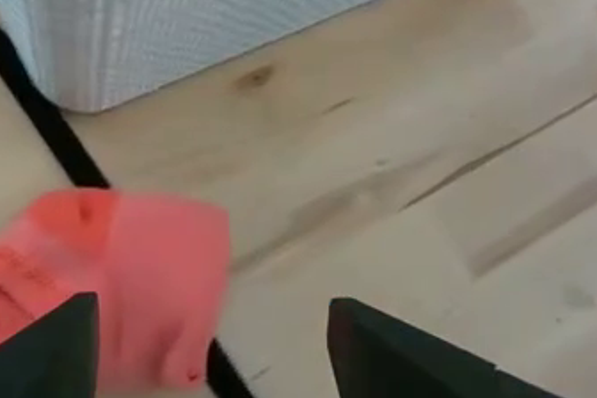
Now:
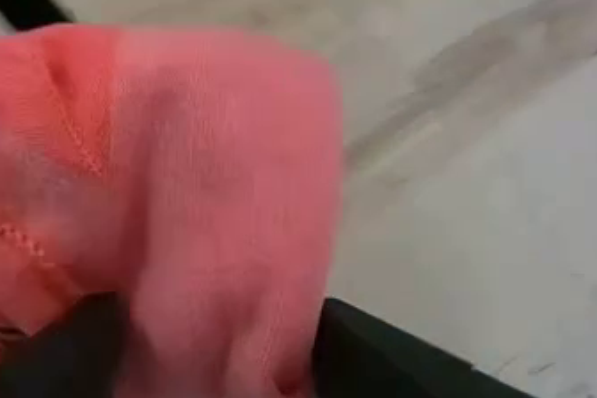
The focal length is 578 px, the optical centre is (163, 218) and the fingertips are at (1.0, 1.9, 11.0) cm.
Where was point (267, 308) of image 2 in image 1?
[181, 340]
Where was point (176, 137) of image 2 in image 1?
[139, 251]
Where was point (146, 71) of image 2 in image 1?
[129, 218]
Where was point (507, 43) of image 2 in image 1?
[348, 201]
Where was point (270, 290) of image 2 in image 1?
[183, 331]
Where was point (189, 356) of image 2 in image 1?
[140, 360]
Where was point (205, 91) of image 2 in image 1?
[157, 229]
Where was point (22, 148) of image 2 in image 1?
[60, 246]
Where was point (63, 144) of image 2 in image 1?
[81, 246]
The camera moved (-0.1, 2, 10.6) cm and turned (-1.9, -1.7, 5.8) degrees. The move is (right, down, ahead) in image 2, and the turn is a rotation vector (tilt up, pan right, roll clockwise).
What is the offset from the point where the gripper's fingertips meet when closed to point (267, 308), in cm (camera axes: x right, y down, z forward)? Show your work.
Same point in image 1: (181, 340)
Lens distortion: small
Without the rotation = (181, 340) rotated by (1.9, 1.7, -5.8) degrees = (209, 317)
Disparity in x = 209 - 267 = -58 px
Pixels from centre = 209 - 163 = 46 px
Depth = (focal length × move right - pixels from centre × move ahead) / disparity = (578 × (-0.1) - 46 × 10.6) / (-58) = (-57.8 - 487.6) / (-58) = -545.4 / (-58) = 9.4 cm
Right of the camera = (x - centre x) × depth / focal length = (267 - 163) × 9.4 / 578 = 1.7 cm
Down from the camera = (y - centre y) × depth / focal length = (308 - 218) × 9.4 / 578 = 1.5 cm
From the fingertips = (right, down, depth) - fingertips = (1.7, 1.5, 9.4) - (1.0, 1.9, 11.0) = (0.7, -0.4, -1.6) cm
Would closing now pinch that exact spot? yes
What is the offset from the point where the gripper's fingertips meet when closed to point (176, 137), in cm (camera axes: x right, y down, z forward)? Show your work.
Same point in image 1: (139, 251)
Lens distortion: small
Without the rotation = (139, 251) rotated by (1.9, 1.7, -5.8) degrees = (159, 233)
Disparity in y = 233 - 137 = 96 px
Pixels from centre = 233 - 218 = 15 px
Depth = (focal length × move down - pixels from centre × move ahead) / disparity = (578 × 2 - 15 × 10.6) / 96 = (1156 - 159) / 96 = 997 / 96 = 10.4 cm
Right of the camera = (x - centre x) × depth / focal length = (176 - 163) × 10.4 / 578 = 0.2 cm
Down from the camera = (y - centre y) × depth / focal length = (137 - 218) × 10.4 / 578 = -1.5 cm
From the fingertips = (right, down, depth) - fingertips = (0.2, -1.5, 10.4) - (1.0, 1.9, 11.0) = (-0.8, -3.4, -0.6) cm
Would closing now pinch that exact spot? no
